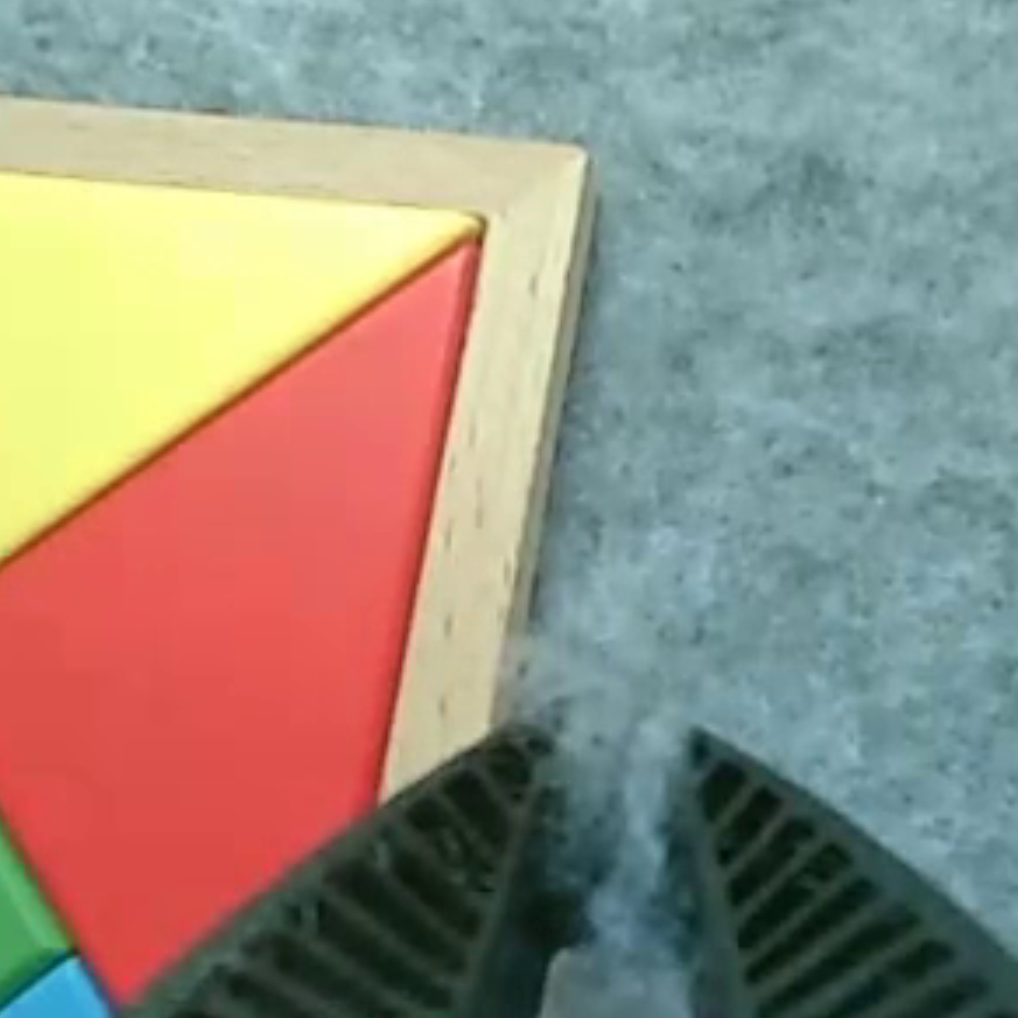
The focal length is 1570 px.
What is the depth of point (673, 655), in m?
0.158
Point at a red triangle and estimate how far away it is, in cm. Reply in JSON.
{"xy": [166, 687], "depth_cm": 15.0}
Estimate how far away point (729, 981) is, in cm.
10.0
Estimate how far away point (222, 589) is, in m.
0.153
